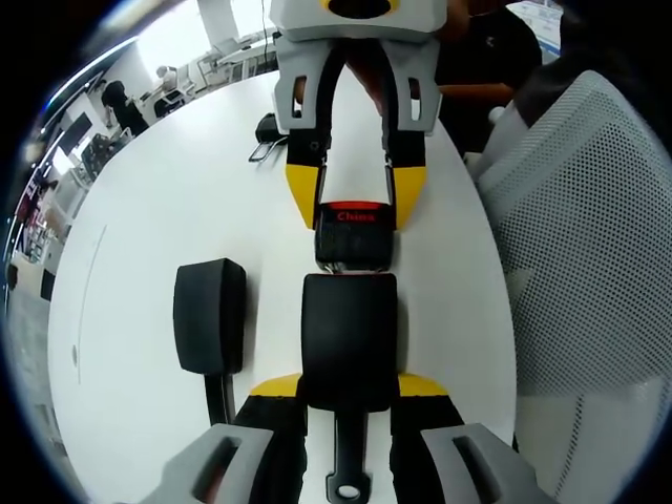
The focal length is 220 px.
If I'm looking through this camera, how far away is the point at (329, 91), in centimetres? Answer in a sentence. Seen from the camera, the point at (329, 91) lies at a depth of 10.2 centimetres.
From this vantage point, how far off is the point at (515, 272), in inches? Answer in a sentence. Seen from the camera, the point at (515, 272) lies at a depth of 6.1 inches.
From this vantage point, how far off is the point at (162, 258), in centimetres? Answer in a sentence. In camera coordinates, the point at (162, 258) has a depth of 16.4 centimetres.
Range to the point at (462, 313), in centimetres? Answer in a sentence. The z-distance from the camera to the point at (462, 313) is 13.2 centimetres.
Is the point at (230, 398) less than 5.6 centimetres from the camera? No.
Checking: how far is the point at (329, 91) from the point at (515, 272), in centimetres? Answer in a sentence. The Euclidean distance from the point at (329, 91) to the point at (515, 272) measures 19.9 centimetres.
